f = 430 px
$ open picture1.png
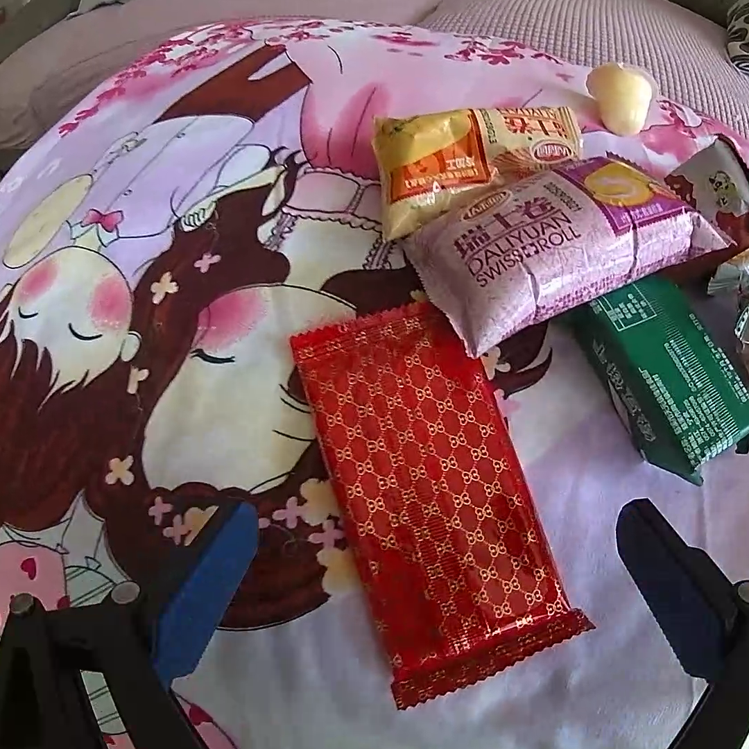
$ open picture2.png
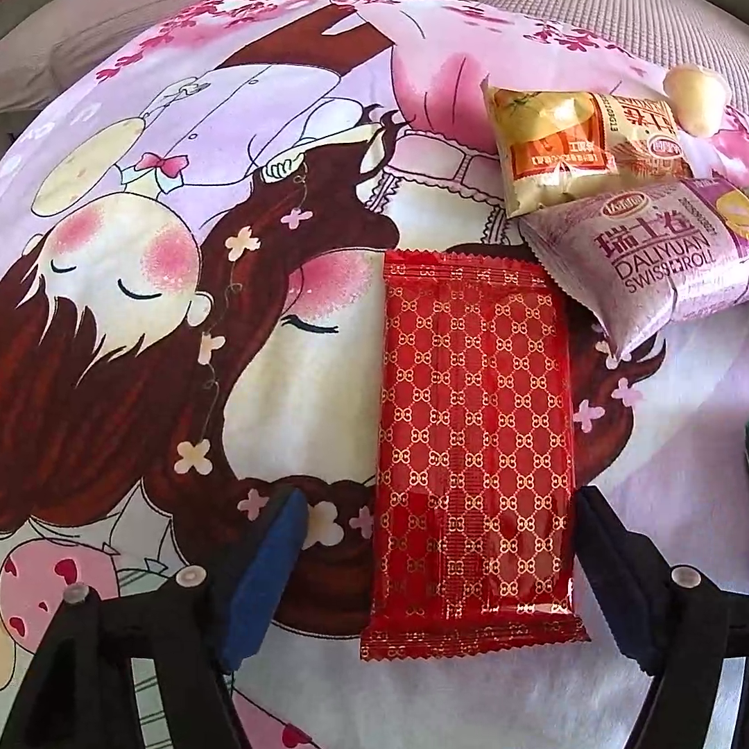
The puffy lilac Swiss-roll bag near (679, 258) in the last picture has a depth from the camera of 10.9 cm.
